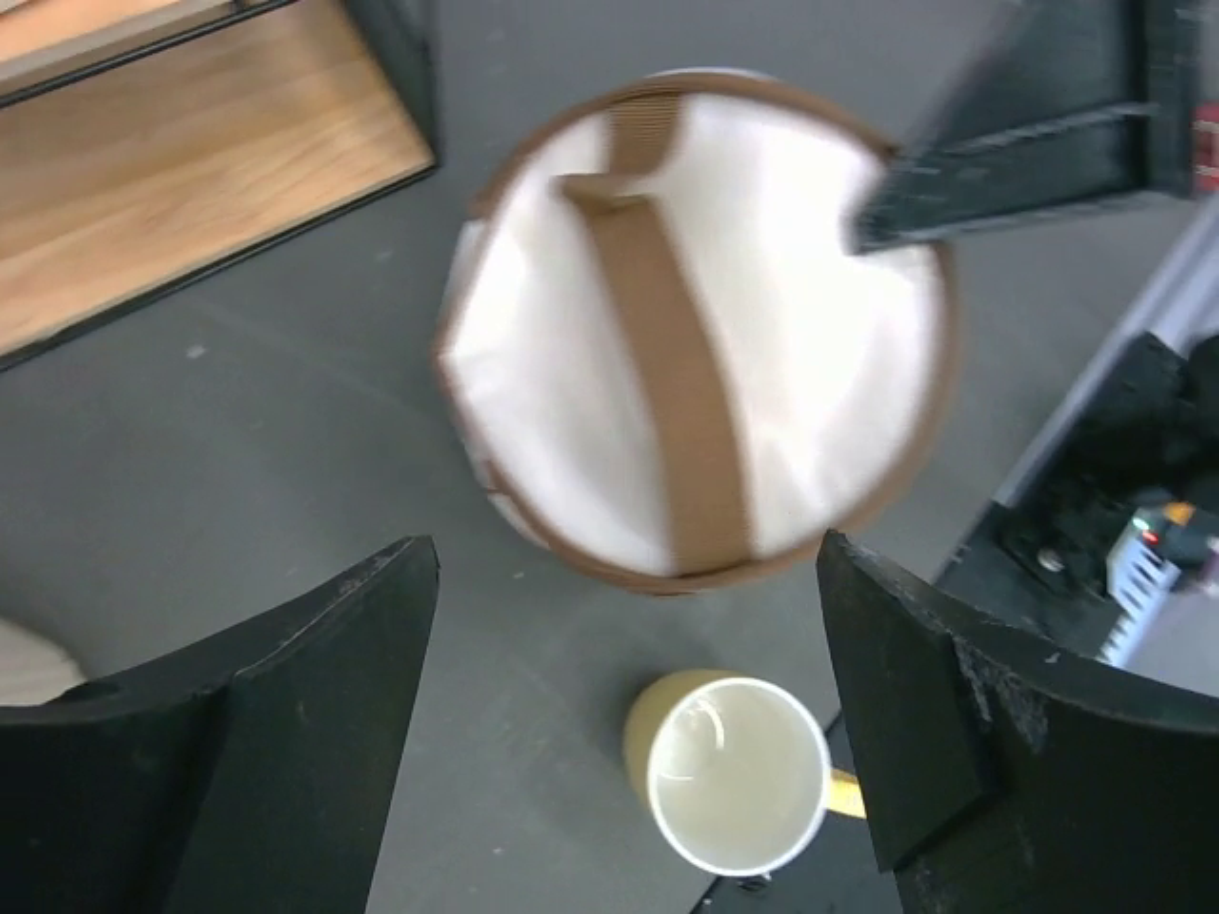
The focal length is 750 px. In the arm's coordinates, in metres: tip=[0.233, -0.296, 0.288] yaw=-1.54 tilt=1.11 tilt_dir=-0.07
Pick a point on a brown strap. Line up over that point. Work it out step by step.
Brown strap: at (650, 294)
Where the gripper would land: (532, 602)
Error right in the picture ≈ 0.020 m
Error up in the picture ≈ 0.086 m
Picture right, in the arm's axes = (cos(yaw), sin(yaw)) = (cos(-1.54), sin(-1.54)) = (0.031, -1.000)
Picture up, in the arm's axes = (-sin(yaw), cos(yaw)) = (1.000, 0.031)
Move = error right × picture right + error up × picture up = 0.020 × (0.031, -1.000) + 0.086 × (1.000, 0.031) = (0.087, -0.017) m
Goal = tip + move = (0.233, -0.296) + (0.087, -0.017) = (0.320, -0.313) m
Length of the move = √(0.087² + (-0.017)²) = 0.089 m
Lined up before the move (within 0.02 m)? 0.089 ≥ 0.02, so no
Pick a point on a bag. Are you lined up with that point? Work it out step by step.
Bag: at (692, 389)
Where the gripper would land: (532, 602)
Error right in the picture ≈ 0.034 m
Error up in the picture ≈ 0.057 m
Picture right, in the arm's axes = (cos(yaw), sin(yaw)) = (cos(-1.54), sin(-1.54)) = (0.031, -1.000)
Picture up, in the arm's axes = (-sin(yaw), cos(yaw)) = (1.000, 0.031)
Move = error right × picture right + error up × picture up = 0.034 × (0.031, -1.000) + 0.057 × (1.000, 0.031) = (0.058, -0.032) m
Goal = tip + move = (0.233, -0.296) + (0.058, -0.032) = (0.291, -0.328) m
Length of the move = √(0.058² + (-0.032)²) = 0.066 m
Lined up (within 0.02 m)? 0.066 ≥ 0.02, so no
